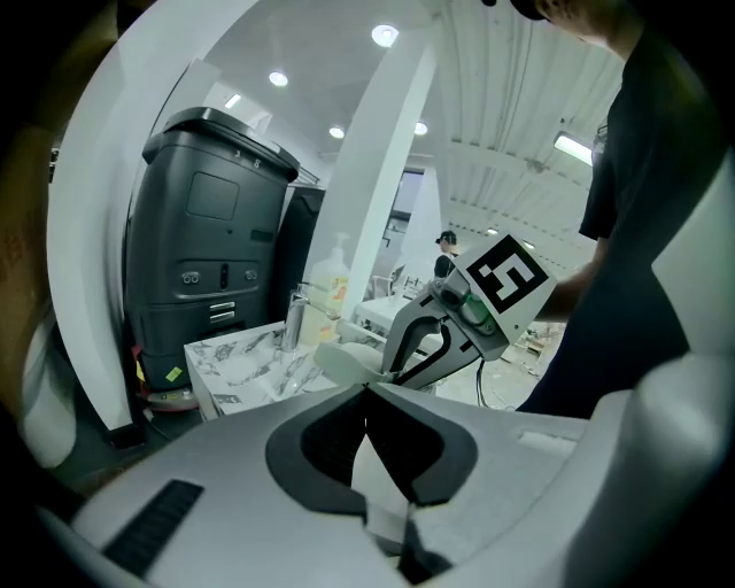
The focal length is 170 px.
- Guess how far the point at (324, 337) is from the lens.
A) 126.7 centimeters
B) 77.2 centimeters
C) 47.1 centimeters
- C
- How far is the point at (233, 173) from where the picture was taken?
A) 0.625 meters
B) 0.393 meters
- B
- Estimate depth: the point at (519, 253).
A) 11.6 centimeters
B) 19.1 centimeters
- A
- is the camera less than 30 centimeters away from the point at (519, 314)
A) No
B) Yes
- B
